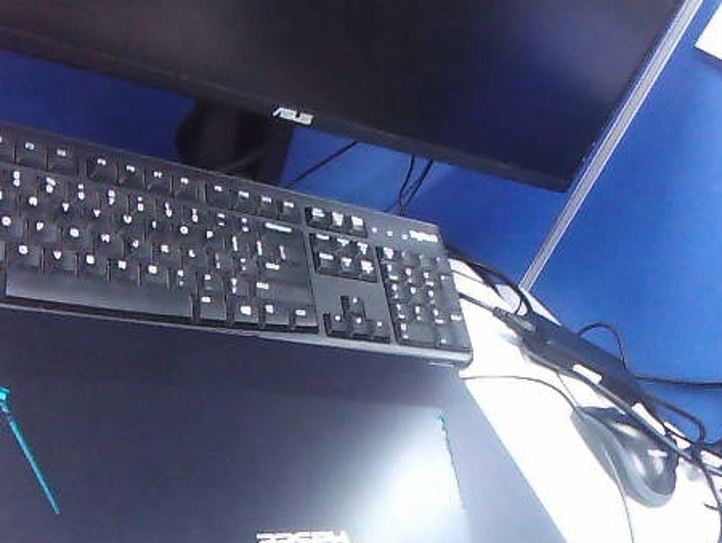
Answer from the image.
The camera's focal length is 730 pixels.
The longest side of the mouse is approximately 10.2 centimetres.
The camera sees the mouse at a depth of 57.0 centimetres.
